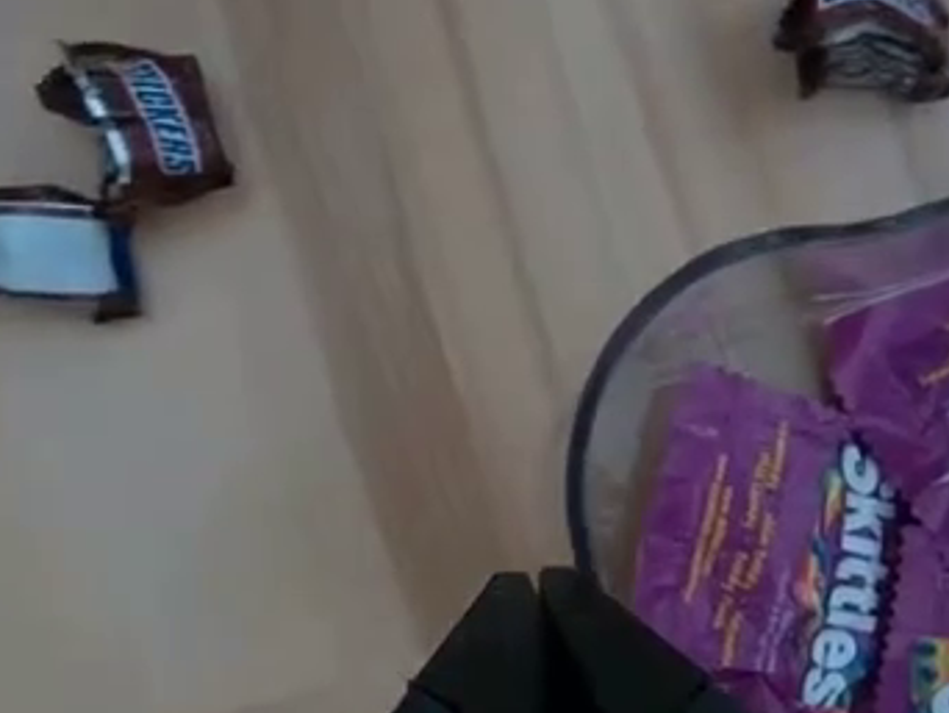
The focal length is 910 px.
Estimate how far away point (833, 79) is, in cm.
19.7
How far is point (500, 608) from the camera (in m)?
0.093
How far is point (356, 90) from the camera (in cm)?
21.1
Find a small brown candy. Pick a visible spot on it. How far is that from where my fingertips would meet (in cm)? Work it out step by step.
Where the fingertips would meet: at (515, 610), depth ≈ 10.9 cm
Small brown candy: at (126, 90), depth ≈ 18.6 cm
Forward = object depth − fingertip depth = 18.6 − 10.9 = 7.7 cm
Right of the fingertips ≈ -7.3 cm
Down from the fingertips ≈ -9.5 cm
Straight-line distance = √(forward² + right² + down²) = √(7.7² + (-7.3)² + (-9.5)²) = 14.2 cm
